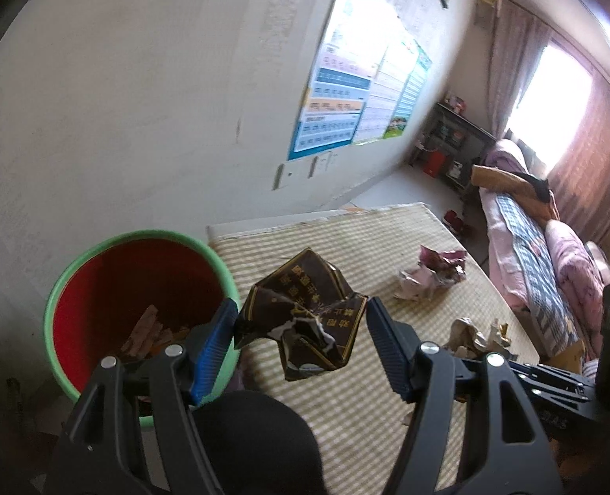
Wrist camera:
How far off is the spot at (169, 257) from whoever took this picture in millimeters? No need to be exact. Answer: 302mm.
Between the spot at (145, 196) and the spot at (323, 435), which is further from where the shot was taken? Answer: The spot at (145, 196).
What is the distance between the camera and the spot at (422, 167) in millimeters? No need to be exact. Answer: 2281mm.
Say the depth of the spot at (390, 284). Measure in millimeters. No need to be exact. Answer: 368mm.
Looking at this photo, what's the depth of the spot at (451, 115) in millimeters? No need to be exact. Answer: 1906mm.
